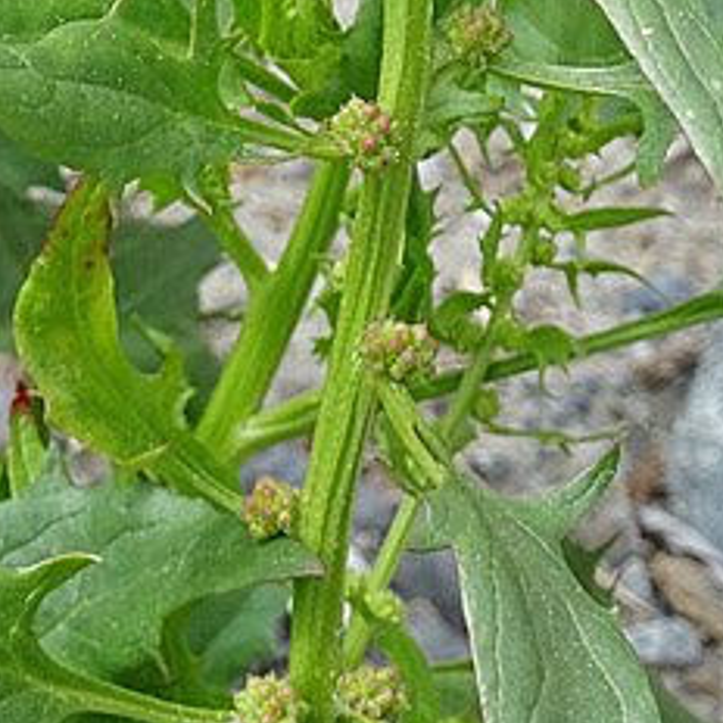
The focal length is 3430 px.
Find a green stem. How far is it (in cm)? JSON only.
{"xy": [272, 316], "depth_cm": 42.2}
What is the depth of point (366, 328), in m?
0.384
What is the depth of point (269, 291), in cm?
42.1
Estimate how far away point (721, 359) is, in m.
0.630
